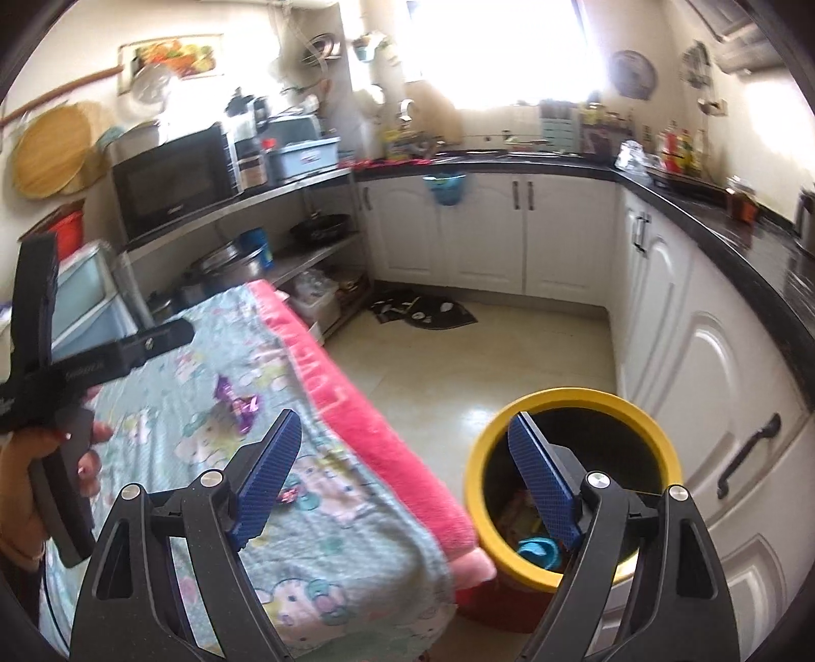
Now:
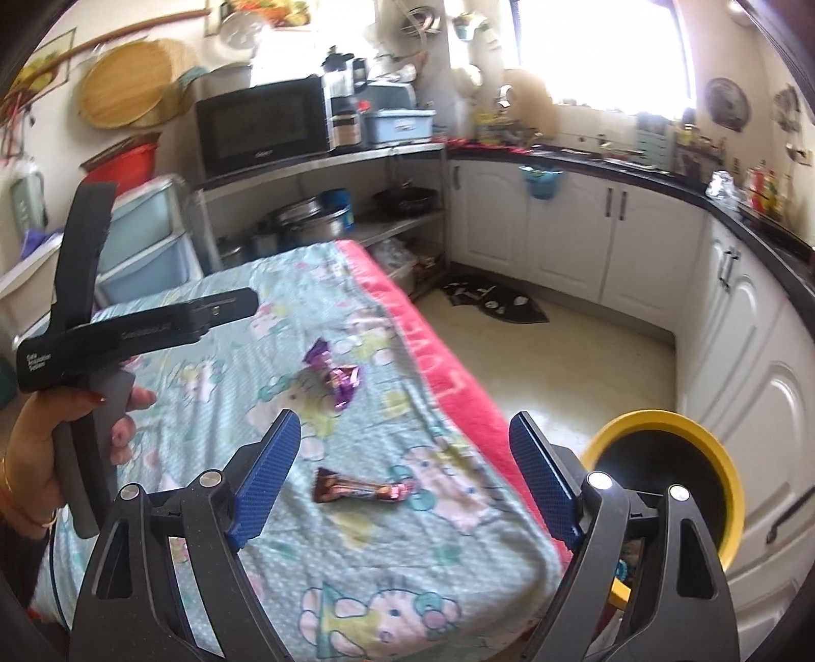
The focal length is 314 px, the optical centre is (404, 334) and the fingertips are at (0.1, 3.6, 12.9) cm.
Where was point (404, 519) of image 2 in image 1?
[294, 519]
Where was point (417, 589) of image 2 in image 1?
[308, 577]
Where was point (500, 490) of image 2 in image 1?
[373, 485]
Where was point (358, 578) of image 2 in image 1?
[262, 571]
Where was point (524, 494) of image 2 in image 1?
[397, 487]
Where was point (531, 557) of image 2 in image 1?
[406, 544]
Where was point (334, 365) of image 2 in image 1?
[236, 396]
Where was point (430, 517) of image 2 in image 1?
[315, 515]
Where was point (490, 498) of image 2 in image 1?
[365, 494]
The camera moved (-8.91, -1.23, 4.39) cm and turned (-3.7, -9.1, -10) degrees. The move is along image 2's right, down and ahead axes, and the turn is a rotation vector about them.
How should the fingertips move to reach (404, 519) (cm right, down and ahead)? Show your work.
Same point in image 1: (294, 519)
Lens distortion: too large to triangulate
Depth ≈ 22.3 cm
Right of the camera ≈ 0.0 cm
Down from the camera ≈ 15.1 cm
From the fingertips = (right, down, depth) - fingertips = (0.0, 15.1, 22.3) - (0.1, 3.6, 12.9) = (-0.1, 11.5, 9.4) cm
Between the fingers? no
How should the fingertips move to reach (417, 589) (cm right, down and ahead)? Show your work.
Same point in image 1: (308, 577)
Lens distortion: too large to triangulate
Depth ≈ 17.1 cm
Right of the camera ≈ 0.9 cm
Down from the camera ≈ 18.5 cm
From the fingertips = (right, down, depth) - fingertips = (0.9, 18.5, 17.1) - (0.1, 3.6, 12.9) = (0.8, 14.9, 4.2) cm
Between the fingers? no
